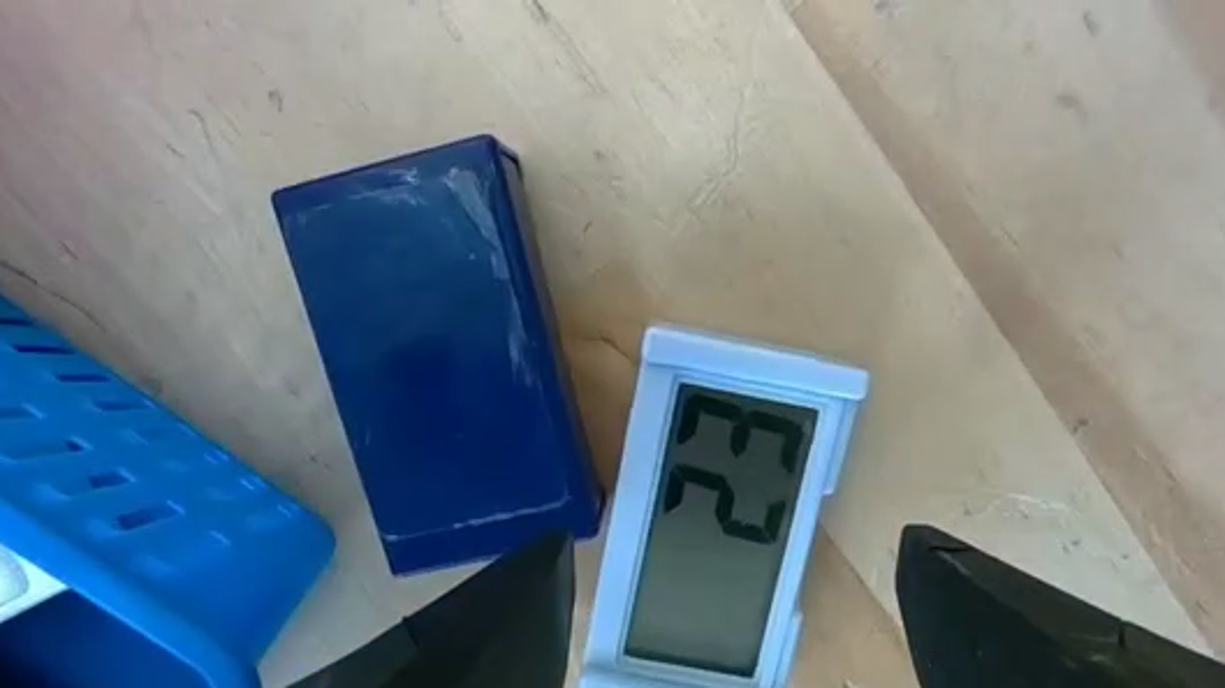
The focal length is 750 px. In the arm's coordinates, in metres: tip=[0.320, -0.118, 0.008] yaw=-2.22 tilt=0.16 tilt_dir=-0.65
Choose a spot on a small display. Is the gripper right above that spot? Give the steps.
Small display: pixel (723, 522)
Going straight down, the gripper lands at: (736, 528)
Offset right in the picture ≈ -0.002 m
Offset up in the picture ≈ 0.001 m
Picture right, in the arm's axes = (cos(yaw), sin(yaw)) = (cos(-2.22), sin(-2.22)) = (-0.605, -0.797)
Picture up, in the arm's axes = (-sin(yaw), cos(yaw)) = (0.797, -0.605)
Move = offset right × picture right + offset up × picture up = -0.002 × (-0.605, -0.797) + 0.001 × (0.797, -0.605) = (0.002, 0.001) m
New position = tip + move = (0.320, -0.118) + (0.002, 0.001) = (0.322, -0.117) m
Distance to move = √(0.002² + 0.001²) = 0.002 m
Lined up (within 0.02 m)? 0.002 < 0.02, so yes
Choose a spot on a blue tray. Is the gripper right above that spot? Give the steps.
Blue tray: pixel (65, 533)
Going straight down, the gripper lands at: (736, 528)
Offset right in the picture ≈ -0.072 m
Offset up in the picture ≈ 0.014 m
Picture right, in the arm's axes = (cos(yaw), sin(yaw)) = (cos(-2.22), sin(-2.22)) = (-0.605, -0.797)
Picture up, in the arm's axes = (-sin(yaw), cos(yaw)) = (0.797, -0.605)
Move = offset right × picture right + offset up × picture up = -0.072 × (-0.605, -0.797) + 0.014 × (0.797, -0.605) = (0.055, 0.049) m
New position = tip + move = (0.320, -0.118) + (0.055, 0.049) = (0.375, -0.069) m
Distance to move = √(0.055² + 0.049²) = 0.074 m
Lined up (within 0.02 m)? 0.074 ≥ 0.02, so no
